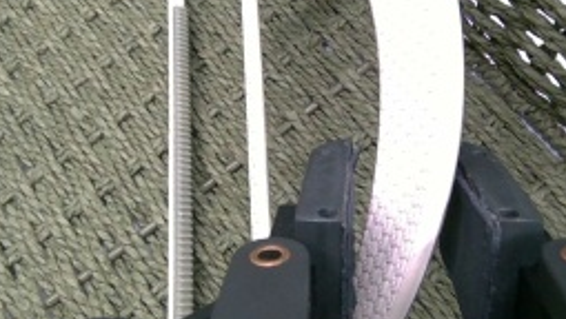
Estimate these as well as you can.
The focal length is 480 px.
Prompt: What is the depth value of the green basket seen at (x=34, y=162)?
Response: Close to 20.2 cm.

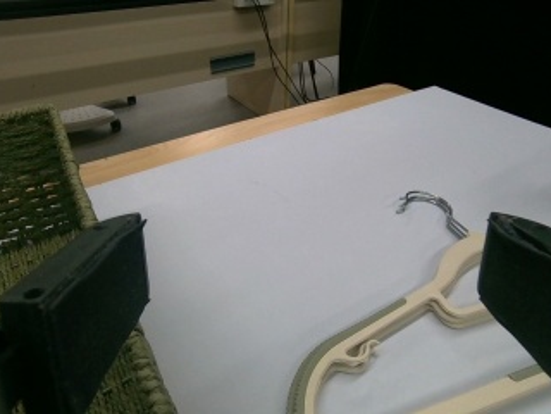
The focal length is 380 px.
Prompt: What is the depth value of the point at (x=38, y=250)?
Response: Close to 33.1 cm.

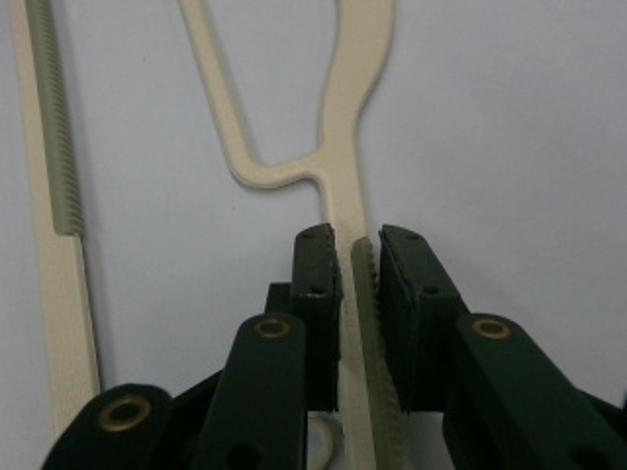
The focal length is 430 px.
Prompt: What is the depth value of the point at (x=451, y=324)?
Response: Close to 7.0 cm.

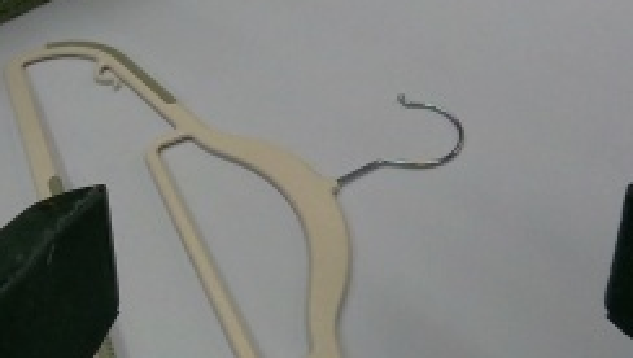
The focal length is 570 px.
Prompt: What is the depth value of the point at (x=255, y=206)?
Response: Close to 26.9 cm.

